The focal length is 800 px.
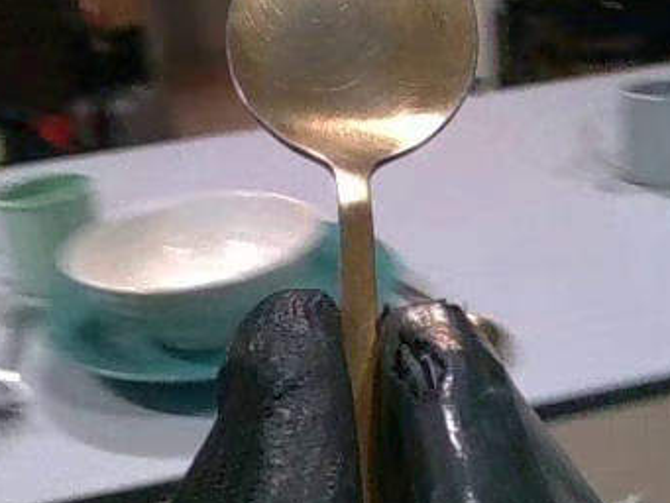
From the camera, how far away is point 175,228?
1.765 ft

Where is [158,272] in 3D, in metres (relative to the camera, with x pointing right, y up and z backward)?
(-0.115, -0.014, -0.512)

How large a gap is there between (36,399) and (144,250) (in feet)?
0.382

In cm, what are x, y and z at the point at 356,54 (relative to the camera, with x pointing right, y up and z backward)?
(0.3, 3.1, -12.5)

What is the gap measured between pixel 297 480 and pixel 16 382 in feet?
1.578

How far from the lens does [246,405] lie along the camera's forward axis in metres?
0.072

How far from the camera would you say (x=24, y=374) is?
1.644ft

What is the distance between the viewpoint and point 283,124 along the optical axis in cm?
12.4

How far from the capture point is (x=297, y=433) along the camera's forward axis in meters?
0.067

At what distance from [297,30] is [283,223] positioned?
0.397 meters

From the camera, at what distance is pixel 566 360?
0.479m

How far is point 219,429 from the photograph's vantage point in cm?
7.3

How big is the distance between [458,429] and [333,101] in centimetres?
6.8

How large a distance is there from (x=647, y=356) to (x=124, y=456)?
11.97 inches

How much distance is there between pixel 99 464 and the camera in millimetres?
417

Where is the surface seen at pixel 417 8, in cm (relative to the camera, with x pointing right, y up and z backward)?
(1.3, 3.7, -12.5)

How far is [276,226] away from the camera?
52.3 centimetres
